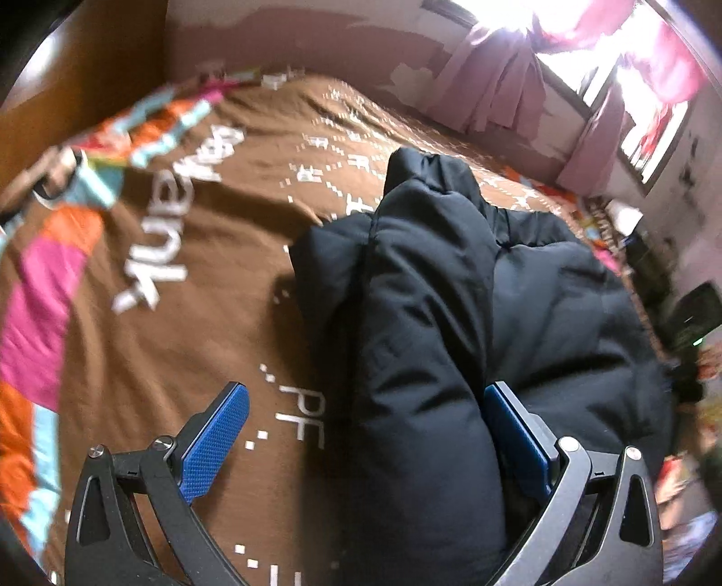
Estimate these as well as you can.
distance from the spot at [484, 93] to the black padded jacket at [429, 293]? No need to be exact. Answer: 97 cm
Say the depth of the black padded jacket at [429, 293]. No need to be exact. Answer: 11 cm
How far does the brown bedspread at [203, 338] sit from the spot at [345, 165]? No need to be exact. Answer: 25 cm
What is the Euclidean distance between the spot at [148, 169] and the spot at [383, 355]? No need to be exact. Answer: 31 cm
